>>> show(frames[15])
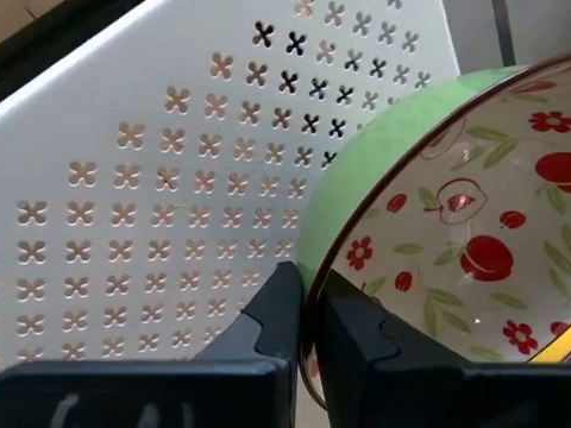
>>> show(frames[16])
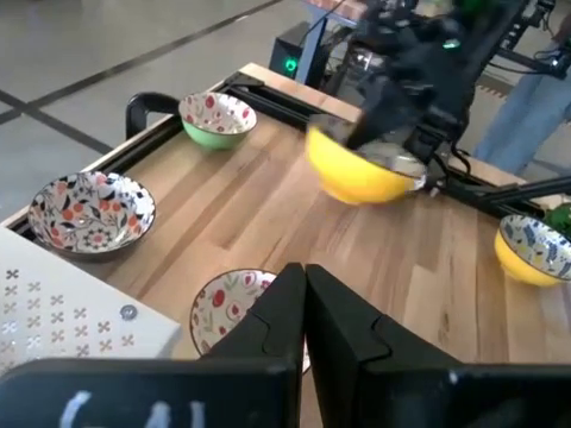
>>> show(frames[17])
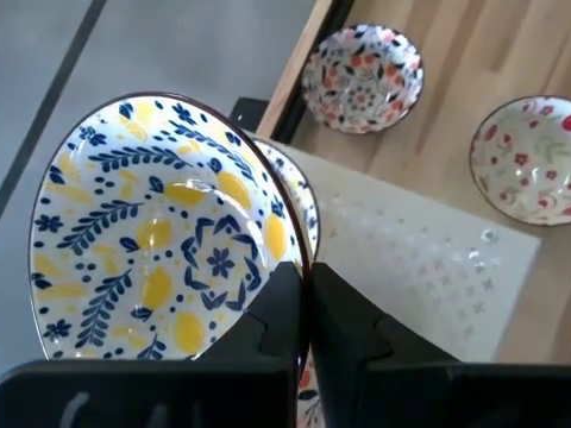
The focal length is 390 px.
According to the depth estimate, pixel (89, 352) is 15 centimetres from the camera.
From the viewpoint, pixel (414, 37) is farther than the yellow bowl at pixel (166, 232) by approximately 29 centimetres.
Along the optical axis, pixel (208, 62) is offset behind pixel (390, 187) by 123 centimetres.
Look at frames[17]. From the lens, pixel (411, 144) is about 43 centimetres away.
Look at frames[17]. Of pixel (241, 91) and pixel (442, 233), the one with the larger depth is pixel (241, 91).
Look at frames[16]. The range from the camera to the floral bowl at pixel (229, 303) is 39 centimetres.
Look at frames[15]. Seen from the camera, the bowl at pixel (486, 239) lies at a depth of 15 centimetres.
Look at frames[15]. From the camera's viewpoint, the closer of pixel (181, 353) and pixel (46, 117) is pixel (46, 117).
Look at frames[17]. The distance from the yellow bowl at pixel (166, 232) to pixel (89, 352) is 5 centimetres.
